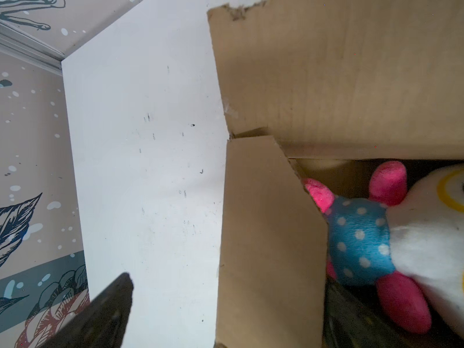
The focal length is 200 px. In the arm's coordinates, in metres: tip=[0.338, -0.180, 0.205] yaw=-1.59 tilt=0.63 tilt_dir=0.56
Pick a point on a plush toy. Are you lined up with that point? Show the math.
Plush toy: at (438, 241)
Going straight down, the gripper lands at: (271, 214)
Error right in the image ~ 0.125 m
Error up in the image ~ 0.006 m (measured parallel to the ground, though from here the point appears below the landing spot)
Image right, in the arm's axes = (cos(yaw), sin(yaw)) = (cos(-1.59), sin(-1.59)) = (-0.019, -1.000)
Image up, in the arm's axes = (-sin(yaw), cos(yaw)) = (1.000, -0.019)
Move = error right * image right + error up * image up = 0.125 * (-0.019, -1.000) + 0.006 * (1.000, -0.019) = (0.004, -0.125) m
Target = tip + move = (0.338, -0.180) + (0.004, -0.125) = (0.342, -0.305) m
Length of the move = sqrt(0.004**2 + (-0.125)**2) = 0.125 m
Lined up (within 0.02 m)? 0.125 >= 0.02, so no
